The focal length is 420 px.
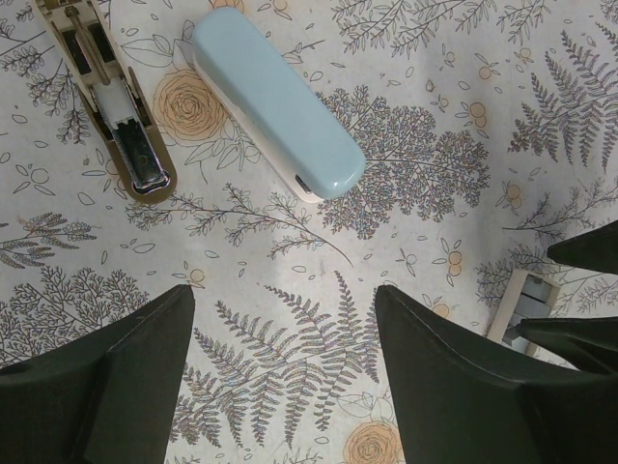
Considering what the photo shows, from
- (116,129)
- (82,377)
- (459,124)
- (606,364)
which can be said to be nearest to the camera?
(82,377)

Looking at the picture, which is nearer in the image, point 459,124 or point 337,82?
point 337,82

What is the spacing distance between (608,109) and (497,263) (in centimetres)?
13.8

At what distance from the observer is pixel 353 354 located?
0.258m

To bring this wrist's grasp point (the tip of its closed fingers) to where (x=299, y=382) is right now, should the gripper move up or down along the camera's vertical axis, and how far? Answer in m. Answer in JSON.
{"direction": "down", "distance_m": 0.070}

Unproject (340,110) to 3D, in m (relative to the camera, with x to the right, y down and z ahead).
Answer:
(0.018, -0.071, 0.246)

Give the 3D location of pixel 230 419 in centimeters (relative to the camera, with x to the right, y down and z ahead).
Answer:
(-4.6, 10.9, 24.0)

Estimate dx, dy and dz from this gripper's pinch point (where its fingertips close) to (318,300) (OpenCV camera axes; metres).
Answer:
(0.013, 0.021, 0.101)

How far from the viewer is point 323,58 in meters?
0.241

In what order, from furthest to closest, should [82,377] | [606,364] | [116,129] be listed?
[606,364]
[116,129]
[82,377]

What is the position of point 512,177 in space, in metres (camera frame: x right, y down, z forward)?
(0.135, -0.036, 0.281)

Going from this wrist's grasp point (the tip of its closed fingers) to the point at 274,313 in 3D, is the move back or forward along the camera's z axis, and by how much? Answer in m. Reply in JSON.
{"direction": "forward", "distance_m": 0.094}

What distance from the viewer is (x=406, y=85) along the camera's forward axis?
25.6 cm

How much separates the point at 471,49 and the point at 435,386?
0.242 metres

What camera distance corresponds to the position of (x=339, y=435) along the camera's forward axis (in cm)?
25.9

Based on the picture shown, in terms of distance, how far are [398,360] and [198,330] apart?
143 mm

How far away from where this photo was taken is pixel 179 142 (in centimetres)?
22.2

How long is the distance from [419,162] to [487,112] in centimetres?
5.9

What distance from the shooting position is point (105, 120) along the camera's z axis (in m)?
0.194

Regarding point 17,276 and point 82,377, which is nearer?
point 82,377

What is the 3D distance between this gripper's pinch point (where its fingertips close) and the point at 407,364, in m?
0.053

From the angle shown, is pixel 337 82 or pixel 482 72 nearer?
pixel 337 82

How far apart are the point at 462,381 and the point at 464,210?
0.697 ft

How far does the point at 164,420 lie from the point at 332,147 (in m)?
0.130

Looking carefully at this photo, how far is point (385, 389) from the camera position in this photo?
0.266 metres

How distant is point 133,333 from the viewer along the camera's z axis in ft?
0.306

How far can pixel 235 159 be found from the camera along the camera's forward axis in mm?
231
